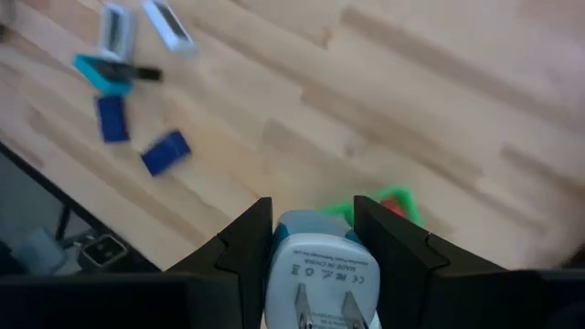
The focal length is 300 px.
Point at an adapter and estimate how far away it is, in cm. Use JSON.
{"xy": [324, 277], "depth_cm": 7.6}
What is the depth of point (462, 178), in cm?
27.3
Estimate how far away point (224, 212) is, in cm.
37.0
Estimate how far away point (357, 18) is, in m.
0.277
